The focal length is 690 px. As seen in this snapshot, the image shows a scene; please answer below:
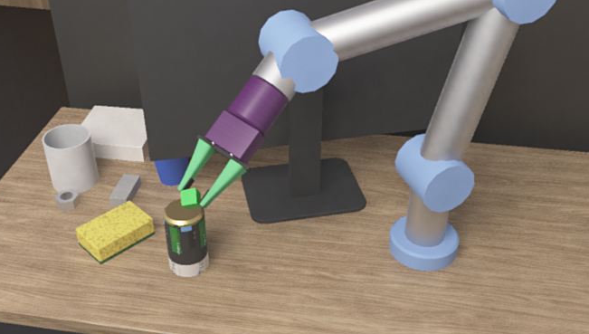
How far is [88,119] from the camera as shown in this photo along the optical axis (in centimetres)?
148.5

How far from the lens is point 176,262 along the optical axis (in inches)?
44.56

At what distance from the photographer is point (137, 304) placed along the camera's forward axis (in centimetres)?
110.2

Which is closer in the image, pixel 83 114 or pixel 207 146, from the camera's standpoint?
pixel 207 146

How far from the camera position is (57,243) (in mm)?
1216

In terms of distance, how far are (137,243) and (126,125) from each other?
348 mm

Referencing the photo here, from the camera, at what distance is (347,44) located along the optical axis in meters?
0.972

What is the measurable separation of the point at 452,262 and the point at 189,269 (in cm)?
44.2

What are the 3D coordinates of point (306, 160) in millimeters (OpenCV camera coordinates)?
(21, -12, 1268)

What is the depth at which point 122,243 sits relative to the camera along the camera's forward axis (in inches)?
46.78

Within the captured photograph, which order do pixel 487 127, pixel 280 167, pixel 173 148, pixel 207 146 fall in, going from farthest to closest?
1. pixel 487 127
2. pixel 280 167
3. pixel 173 148
4. pixel 207 146

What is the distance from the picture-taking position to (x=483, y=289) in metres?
1.138

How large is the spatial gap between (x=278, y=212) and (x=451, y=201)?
0.331 metres

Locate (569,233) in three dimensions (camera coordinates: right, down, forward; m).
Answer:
(0.489, 0.117, 1.252)

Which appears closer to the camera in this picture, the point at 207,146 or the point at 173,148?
the point at 207,146

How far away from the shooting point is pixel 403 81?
1247 mm

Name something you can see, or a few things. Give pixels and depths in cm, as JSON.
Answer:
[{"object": "block", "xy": [125, 190], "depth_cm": 130.7}, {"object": "cube", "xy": [190, 198], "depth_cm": 96.2}, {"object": "sponge", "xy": [115, 232], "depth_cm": 118.7}, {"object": "monitor", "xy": [221, 52], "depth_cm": 113.6}]

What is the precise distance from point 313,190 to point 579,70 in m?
0.603
